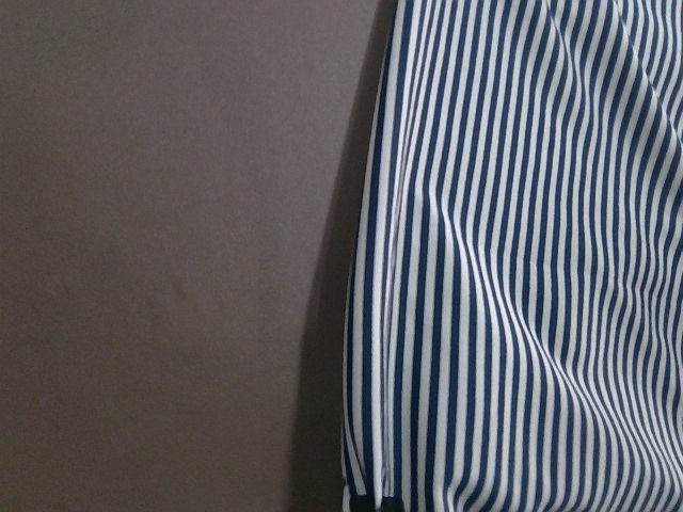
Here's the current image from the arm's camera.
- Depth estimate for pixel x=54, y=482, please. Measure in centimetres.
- About 14.0cm.
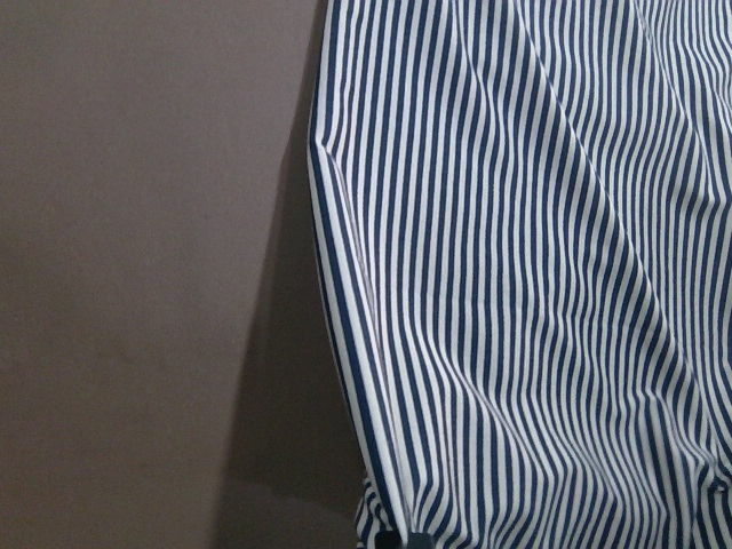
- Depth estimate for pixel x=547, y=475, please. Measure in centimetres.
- About 23.3cm.
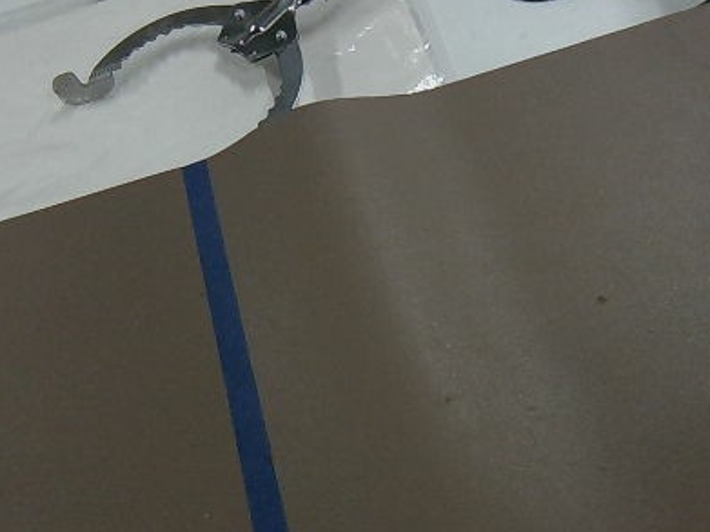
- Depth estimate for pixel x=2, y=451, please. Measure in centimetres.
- About 28.6cm.
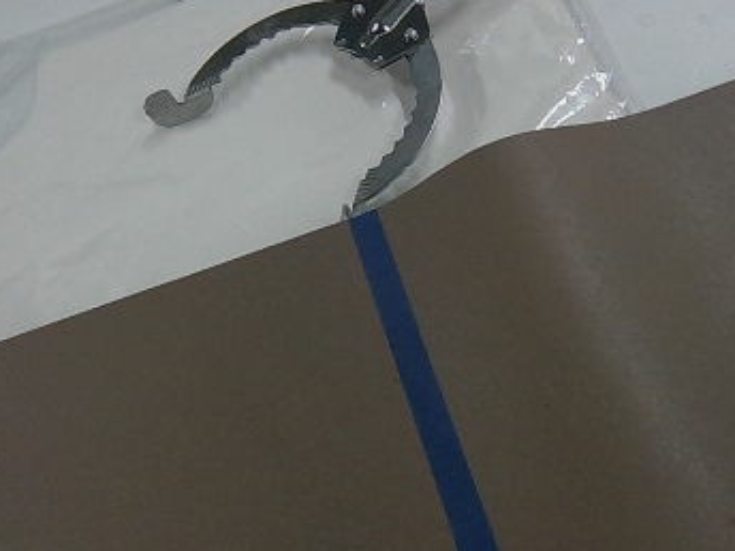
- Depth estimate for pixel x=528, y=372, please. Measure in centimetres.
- About 28.2cm.
